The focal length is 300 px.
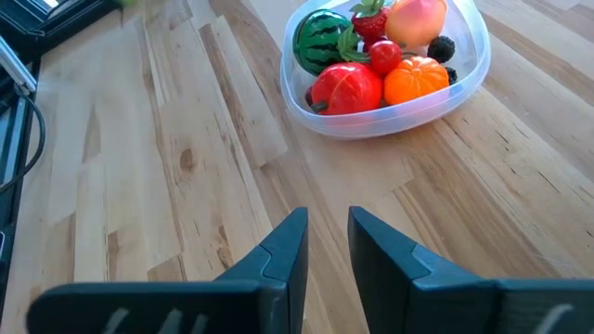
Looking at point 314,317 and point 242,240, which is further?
point 242,240

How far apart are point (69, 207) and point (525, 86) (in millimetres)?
513

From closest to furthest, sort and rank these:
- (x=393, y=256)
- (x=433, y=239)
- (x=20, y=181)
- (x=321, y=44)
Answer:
1. (x=393, y=256)
2. (x=433, y=239)
3. (x=321, y=44)
4. (x=20, y=181)

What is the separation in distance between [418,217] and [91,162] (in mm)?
412

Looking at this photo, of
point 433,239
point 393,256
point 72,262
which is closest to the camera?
point 393,256

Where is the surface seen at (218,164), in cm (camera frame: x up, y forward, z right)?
(0.5, 32.2, -8.9)

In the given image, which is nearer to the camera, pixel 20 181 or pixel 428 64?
pixel 428 64

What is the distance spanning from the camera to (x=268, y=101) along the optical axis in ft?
1.13

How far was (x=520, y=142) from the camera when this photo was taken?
237 millimetres

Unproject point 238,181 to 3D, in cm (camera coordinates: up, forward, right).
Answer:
(-1.3, 30.6, -6.5)

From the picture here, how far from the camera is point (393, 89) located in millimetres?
263

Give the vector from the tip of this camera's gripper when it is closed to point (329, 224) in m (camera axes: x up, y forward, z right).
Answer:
(-0.028, 0.147, 0.013)

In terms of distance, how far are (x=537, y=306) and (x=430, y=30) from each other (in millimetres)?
293

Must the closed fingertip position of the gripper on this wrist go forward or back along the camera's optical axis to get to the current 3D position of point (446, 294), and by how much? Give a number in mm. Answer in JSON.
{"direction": "back", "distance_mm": 61}

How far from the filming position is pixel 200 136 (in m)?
0.35

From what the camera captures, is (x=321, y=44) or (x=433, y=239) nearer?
(x=433, y=239)

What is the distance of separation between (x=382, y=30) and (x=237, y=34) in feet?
0.76

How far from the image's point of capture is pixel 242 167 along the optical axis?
31.1 centimetres

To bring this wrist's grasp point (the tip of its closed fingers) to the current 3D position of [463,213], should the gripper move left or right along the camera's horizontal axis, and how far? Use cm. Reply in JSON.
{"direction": "right", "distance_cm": 11.2}

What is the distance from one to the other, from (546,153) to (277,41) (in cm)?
31.5

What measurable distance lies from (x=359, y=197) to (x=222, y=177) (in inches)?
5.69

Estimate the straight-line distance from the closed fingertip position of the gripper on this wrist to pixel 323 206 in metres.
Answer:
0.16

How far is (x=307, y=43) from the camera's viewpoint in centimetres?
28.8

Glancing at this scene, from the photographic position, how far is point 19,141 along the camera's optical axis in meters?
0.49

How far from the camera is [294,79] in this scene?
12.97 inches

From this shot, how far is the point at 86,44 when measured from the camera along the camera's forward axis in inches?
22.74

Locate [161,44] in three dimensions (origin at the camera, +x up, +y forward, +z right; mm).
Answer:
(204, 487, -230)
